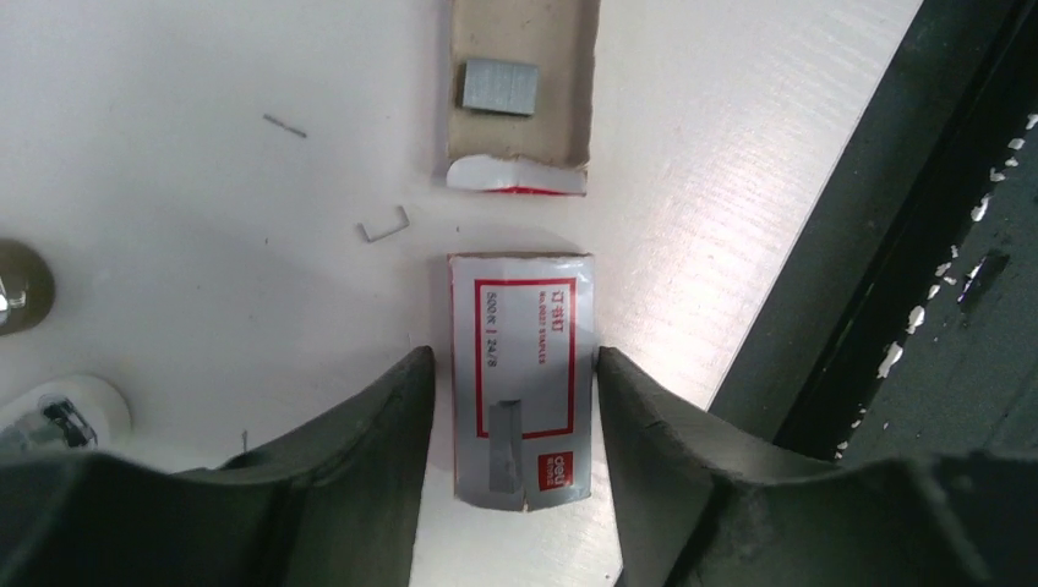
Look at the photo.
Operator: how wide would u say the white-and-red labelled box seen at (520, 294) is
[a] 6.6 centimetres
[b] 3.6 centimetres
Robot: [b]
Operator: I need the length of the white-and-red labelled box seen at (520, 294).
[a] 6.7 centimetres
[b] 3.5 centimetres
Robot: [a]
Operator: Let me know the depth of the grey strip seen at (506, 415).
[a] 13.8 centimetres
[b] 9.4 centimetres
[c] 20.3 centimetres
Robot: [a]
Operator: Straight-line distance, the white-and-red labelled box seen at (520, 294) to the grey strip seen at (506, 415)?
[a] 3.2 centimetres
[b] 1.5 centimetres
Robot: [a]
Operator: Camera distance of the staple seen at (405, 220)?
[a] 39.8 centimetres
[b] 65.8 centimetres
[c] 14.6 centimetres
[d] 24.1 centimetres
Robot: [c]
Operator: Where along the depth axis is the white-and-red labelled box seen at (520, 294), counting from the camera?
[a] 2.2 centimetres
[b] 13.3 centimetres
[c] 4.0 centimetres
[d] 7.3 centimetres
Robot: [b]
